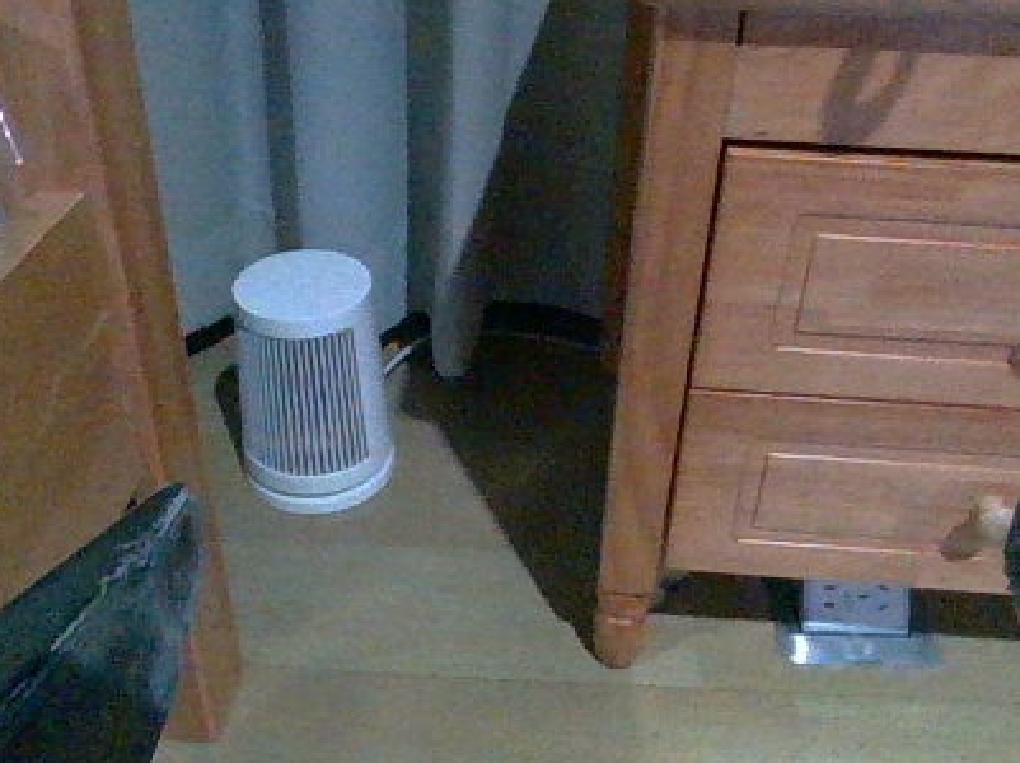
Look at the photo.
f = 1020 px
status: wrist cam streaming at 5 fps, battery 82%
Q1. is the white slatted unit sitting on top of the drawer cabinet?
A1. No, it's on the floor.

Q2. I need the length of the white ribbed cylinder at (x=311, y=385). Measure in meters. Format: JSON
A2. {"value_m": 0.223}

Q3. Edge to edge, how wide is the white ribbed cylinder at (x=311, y=385), in meters? Format: JSON
A3. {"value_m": 0.123}

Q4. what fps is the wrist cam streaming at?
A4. 5 fps

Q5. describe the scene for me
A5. A white, slatted, rounded appliance stands on a light wood-look floor in front of pale curtains. To its right is a wooden cabinet with drawers and an open floor socket beneath it, and to its left is more wooden furniture. A dark gripper finger shows at the lower left.

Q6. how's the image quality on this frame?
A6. It's grainy and a bit soft, with strong dark shadows.

